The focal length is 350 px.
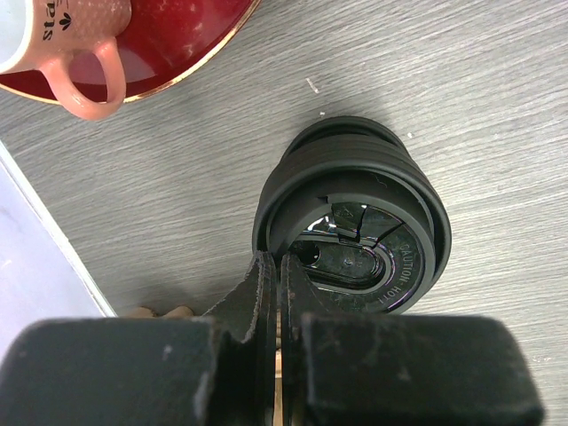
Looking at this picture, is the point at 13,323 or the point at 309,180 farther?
the point at 13,323

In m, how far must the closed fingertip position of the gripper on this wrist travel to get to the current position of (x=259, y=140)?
0.109

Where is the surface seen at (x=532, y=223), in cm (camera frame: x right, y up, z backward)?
(16.2, -0.5, -22.6)

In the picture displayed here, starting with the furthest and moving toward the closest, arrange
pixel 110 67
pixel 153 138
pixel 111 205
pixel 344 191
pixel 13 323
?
1. pixel 13 323
2. pixel 111 205
3. pixel 153 138
4. pixel 110 67
5. pixel 344 191

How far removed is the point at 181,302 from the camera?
0.313 m

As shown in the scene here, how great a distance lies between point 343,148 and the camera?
0.140 meters

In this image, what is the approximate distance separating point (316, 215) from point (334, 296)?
50mm

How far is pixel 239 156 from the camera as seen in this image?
24.2 centimetres

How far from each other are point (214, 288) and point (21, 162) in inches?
7.29

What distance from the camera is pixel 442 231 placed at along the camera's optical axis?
14.5cm

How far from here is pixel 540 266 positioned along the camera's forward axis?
0.779 ft

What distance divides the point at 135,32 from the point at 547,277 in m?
0.318

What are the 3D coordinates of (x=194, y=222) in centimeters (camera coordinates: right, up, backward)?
(-7.0, -0.6, -27.2)

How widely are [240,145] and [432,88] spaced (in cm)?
12.4

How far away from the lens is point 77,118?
25.0 cm

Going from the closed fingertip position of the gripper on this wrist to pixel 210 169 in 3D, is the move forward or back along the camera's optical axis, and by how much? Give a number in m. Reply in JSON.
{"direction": "forward", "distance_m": 0.100}

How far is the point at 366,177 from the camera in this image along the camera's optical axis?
135 mm

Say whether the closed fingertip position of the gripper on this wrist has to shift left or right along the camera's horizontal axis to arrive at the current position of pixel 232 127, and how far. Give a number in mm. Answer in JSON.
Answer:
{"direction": "left", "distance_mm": 31}

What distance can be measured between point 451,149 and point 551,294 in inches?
5.26

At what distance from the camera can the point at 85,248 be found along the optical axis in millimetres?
304

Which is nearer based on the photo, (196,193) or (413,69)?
(413,69)

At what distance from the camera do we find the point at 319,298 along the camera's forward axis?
0.092m

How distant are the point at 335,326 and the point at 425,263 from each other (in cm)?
12.1

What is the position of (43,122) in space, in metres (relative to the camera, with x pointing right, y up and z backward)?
(-0.180, 0.069, -0.257)

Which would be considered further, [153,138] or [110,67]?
[153,138]

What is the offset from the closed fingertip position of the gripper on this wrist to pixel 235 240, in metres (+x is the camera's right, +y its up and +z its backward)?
(-0.035, -0.002, -0.124)

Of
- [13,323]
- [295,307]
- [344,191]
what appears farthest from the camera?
[13,323]
